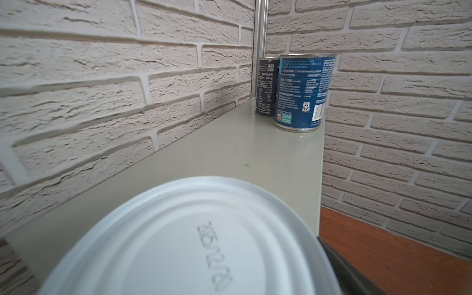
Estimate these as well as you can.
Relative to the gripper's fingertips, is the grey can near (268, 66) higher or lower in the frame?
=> higher
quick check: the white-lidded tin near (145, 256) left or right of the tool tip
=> left
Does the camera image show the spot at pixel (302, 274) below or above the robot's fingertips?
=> below
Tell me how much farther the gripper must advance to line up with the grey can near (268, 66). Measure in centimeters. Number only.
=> 29.6
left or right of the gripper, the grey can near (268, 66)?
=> right
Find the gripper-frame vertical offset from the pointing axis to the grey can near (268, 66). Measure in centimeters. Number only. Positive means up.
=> 8.6
